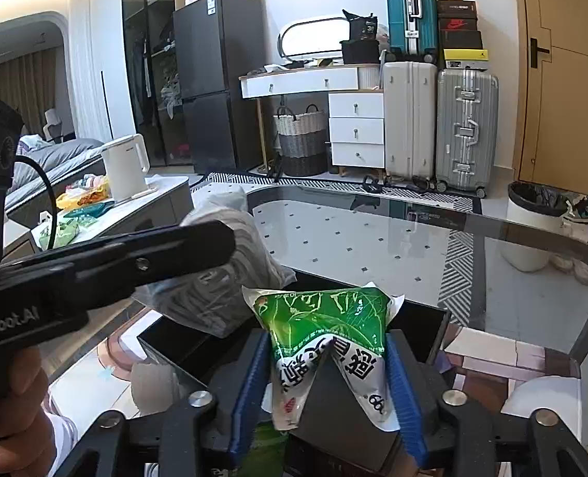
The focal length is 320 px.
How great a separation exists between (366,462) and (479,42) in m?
1.962

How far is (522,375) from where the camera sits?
19.6 centimetres

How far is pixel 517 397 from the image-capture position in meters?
0.180

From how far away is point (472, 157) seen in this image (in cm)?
151.4

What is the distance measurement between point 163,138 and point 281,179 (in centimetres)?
137.4

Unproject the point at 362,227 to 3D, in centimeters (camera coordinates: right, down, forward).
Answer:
(10.6, -1.8, 48.4)

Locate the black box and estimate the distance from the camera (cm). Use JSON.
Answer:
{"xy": [359, 429], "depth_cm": 13.8}

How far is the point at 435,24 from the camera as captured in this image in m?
1.352

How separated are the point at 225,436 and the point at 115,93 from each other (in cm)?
353.3

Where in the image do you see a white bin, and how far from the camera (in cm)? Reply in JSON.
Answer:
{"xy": [531, 216], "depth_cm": 85.3}

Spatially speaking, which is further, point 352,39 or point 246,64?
point 246,64

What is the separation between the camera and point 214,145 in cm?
234.2

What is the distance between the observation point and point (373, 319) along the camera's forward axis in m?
0.118

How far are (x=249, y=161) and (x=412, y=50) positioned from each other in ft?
4.657

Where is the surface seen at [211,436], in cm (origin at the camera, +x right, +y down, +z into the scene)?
(-2.2, 4.9, 6.7)

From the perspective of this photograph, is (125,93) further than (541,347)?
Yes

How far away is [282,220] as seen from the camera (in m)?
0.536

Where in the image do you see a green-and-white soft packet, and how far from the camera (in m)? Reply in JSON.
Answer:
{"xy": [330, 336], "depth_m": 0.107}

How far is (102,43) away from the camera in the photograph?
2410mm

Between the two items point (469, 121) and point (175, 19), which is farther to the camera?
point (175, 19)
